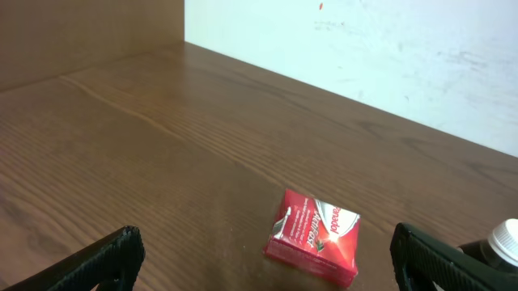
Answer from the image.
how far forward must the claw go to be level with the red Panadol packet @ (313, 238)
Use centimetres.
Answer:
11.4 cm
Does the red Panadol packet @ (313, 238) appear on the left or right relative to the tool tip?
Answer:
right
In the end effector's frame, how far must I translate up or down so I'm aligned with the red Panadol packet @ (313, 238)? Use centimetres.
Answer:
down by 11.5 cm
